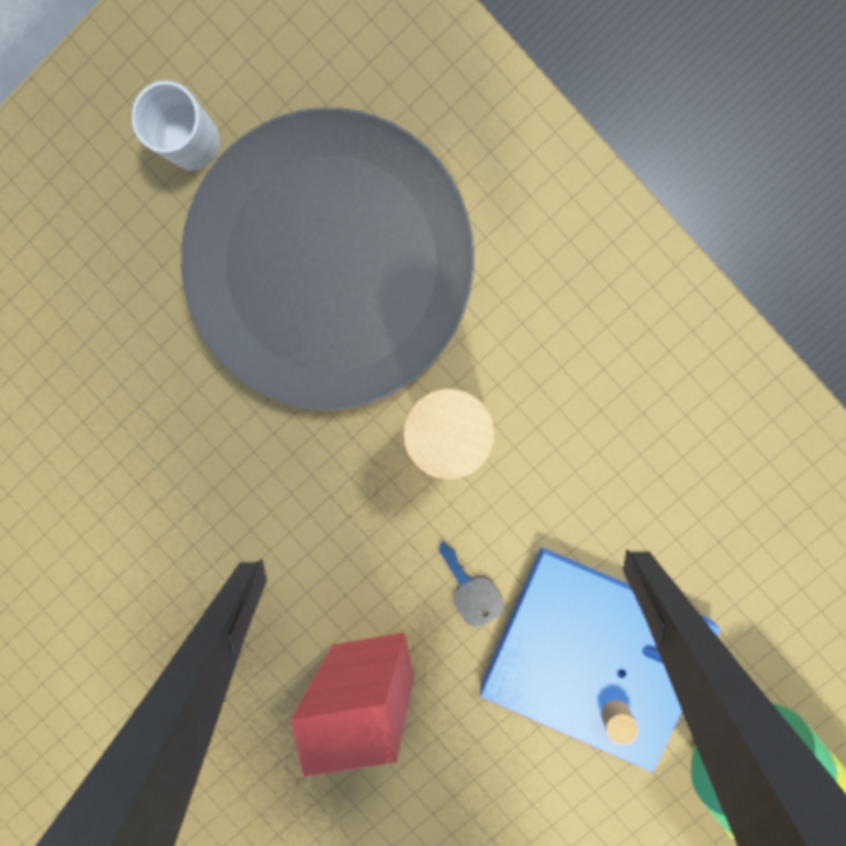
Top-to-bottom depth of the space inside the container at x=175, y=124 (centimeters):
2.4
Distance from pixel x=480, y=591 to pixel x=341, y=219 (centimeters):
21.3
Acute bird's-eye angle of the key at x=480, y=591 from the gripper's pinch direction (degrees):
60
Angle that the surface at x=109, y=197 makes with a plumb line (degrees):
90
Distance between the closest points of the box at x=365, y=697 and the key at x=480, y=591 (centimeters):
3.2
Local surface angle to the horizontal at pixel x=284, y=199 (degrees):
0
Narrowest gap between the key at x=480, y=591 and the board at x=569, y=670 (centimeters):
0.5
